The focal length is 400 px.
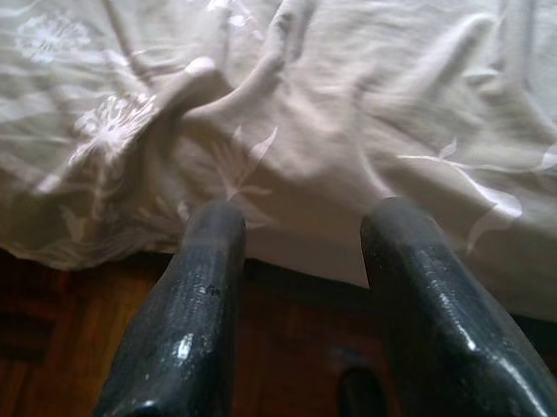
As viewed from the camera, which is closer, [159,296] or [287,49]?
[159,296]

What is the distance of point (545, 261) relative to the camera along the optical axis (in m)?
0.29

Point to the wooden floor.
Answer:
[49, 357]

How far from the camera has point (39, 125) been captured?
31.2 centimetres

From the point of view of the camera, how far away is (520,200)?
28.1 cm

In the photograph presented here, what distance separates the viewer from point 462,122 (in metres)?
0.29

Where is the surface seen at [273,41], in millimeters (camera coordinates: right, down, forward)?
(-5, -137, 317)

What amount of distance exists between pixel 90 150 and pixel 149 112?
56 mm

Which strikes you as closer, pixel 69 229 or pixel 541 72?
pixel 541 72

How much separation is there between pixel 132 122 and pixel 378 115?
0.614ft

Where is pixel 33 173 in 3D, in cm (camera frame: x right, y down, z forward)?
(-20.1, -2.9, 31.5)

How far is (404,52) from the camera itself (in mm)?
312

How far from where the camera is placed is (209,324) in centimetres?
5.8

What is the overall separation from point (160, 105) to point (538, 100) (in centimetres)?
28.6

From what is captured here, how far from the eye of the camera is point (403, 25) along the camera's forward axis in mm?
320

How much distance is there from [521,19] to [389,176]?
17.9 cm

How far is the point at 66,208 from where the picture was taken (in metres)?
0.33
